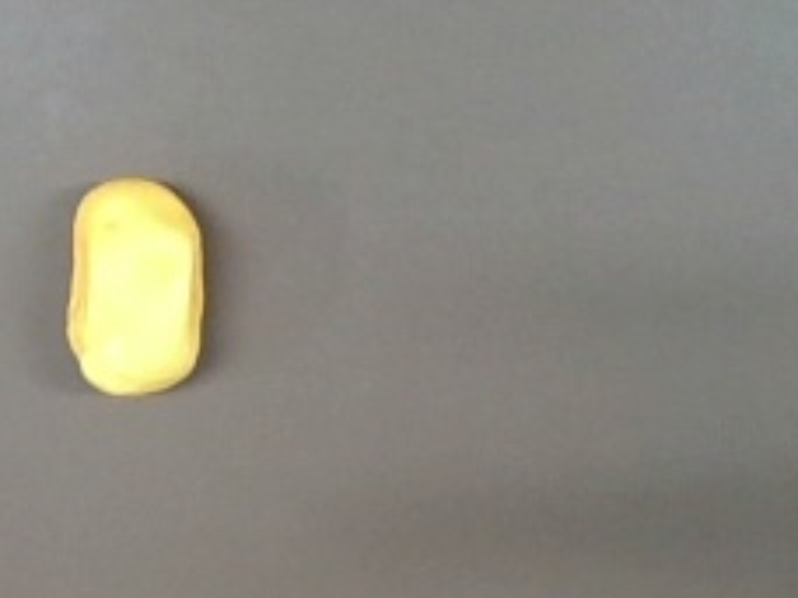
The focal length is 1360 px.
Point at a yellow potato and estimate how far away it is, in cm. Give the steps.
Pixel: (138, 246)
Edge pixels: (134, 180), (134, 393)
Span in pixels = 393 − 180 = 213 px
Physical span ≈ 8.8 cm
Distance = focal length × physical span ÷ span in pixels = 1360 × 8.8 ÷ 213 = 56.2 cm
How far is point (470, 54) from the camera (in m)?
0.571
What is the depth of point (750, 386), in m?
0.599
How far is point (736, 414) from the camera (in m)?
0.603
